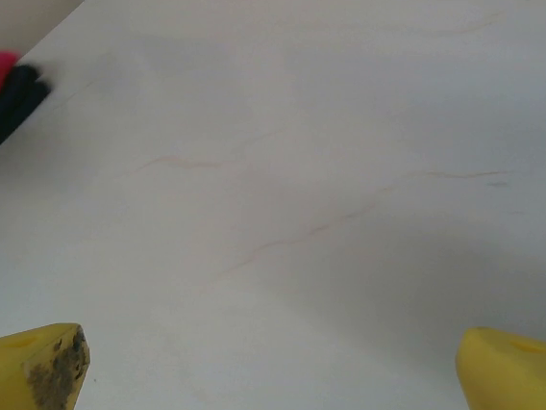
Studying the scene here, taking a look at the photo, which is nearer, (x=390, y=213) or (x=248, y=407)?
(x=248, y=407)

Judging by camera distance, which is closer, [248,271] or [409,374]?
[409,374]

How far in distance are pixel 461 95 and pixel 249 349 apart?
27.1 centimetres

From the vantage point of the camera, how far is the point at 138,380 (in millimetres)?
262

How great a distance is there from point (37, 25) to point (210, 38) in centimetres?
40.5

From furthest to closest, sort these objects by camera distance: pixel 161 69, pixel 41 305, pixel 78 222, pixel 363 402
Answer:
1. pixel 161 69
2. pixel 78 222
3. pixel 41 305
4. pixel 363 402

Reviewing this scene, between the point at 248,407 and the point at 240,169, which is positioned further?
the point at 240,169

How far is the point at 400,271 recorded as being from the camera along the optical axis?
0.26m

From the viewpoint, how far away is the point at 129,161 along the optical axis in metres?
0.39

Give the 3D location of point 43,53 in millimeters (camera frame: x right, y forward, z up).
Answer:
(-365, 591, 241)

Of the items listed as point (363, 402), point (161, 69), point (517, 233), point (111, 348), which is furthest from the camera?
point (161, 69)

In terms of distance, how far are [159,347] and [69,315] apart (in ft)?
0.31

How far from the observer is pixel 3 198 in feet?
1.36

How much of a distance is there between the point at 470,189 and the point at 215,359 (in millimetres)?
218

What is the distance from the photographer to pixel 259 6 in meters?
0.49

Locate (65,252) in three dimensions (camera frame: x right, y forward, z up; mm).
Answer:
(-193, 346, -44)

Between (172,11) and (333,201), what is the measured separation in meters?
0.42

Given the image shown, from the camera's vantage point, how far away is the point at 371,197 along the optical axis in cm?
29.3

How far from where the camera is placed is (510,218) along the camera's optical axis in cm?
25.6

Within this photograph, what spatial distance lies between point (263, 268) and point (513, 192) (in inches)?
7.32

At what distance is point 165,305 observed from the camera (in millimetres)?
289

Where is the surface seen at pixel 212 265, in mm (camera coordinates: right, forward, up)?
(-47, 297, -47)

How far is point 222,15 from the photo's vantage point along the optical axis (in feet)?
1.65
